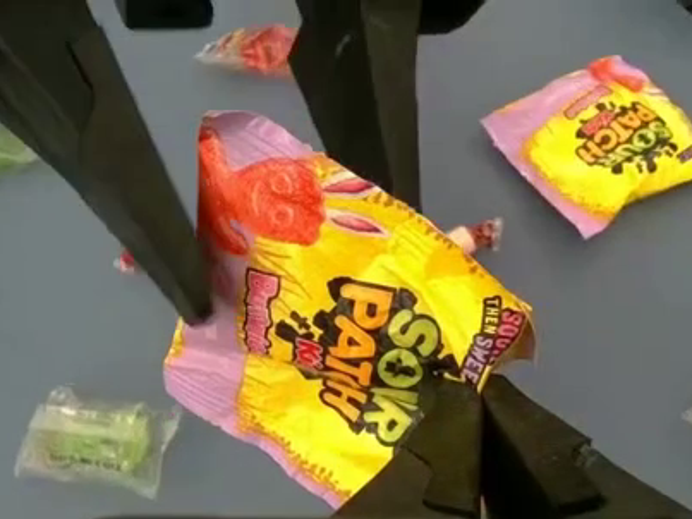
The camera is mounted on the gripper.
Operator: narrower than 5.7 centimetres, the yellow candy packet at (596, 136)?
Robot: No.
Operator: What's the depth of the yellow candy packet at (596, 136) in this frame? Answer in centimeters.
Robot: 23.4 centimetres.
